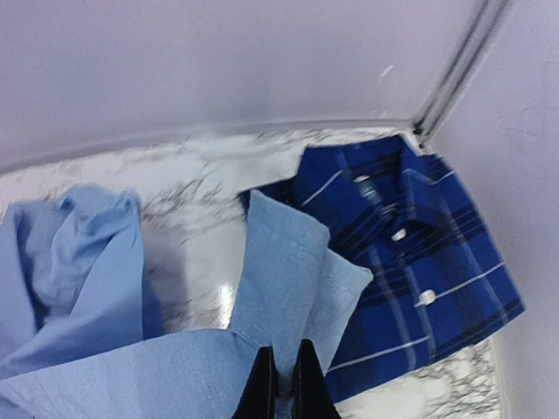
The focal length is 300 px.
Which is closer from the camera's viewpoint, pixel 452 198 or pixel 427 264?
pixel 427 264

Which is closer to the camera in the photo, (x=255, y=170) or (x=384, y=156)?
(x=384, y=156)

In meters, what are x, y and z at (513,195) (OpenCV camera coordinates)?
(0.310, -0.016, 0.301)

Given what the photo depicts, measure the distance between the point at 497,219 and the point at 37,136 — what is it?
68.0 cm

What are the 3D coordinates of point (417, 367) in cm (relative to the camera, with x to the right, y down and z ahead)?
(12.9, 14.2, 22.0)

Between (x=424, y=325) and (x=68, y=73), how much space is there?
46.9 centimetres

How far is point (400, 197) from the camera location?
291 millimetres

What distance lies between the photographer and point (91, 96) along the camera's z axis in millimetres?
323

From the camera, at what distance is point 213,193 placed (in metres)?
0.360

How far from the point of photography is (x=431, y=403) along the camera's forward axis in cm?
24.9

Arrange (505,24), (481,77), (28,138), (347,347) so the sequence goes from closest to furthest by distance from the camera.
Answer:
(347,347), (505,24), (481,77), (28,138)

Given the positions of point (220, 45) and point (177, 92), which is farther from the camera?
point (177, 92)

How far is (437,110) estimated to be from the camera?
1.366ft

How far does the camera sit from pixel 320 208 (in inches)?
10.93

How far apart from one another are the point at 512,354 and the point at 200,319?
380 millimetres

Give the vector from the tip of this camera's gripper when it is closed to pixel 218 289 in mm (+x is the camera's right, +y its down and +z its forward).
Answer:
(-57, 34, 211)

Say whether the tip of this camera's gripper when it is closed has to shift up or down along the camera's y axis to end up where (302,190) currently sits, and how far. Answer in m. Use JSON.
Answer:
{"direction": "up", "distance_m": 0.068}

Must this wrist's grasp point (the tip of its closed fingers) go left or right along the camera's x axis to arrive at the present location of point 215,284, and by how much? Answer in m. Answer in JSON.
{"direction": "left", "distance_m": 0.061}

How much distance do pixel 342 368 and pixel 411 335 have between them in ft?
0.218

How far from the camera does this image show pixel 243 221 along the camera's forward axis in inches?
13.52

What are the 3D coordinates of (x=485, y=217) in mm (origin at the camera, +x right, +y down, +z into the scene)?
(305, 15, 357)

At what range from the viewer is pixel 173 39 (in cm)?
28.5

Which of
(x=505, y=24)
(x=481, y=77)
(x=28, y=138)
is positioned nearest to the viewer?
(x=505, y=24)

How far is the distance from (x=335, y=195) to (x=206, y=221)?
0.151 metres

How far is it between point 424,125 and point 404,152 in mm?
186

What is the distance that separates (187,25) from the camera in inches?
10.75

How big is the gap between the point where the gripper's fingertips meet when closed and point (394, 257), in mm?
202
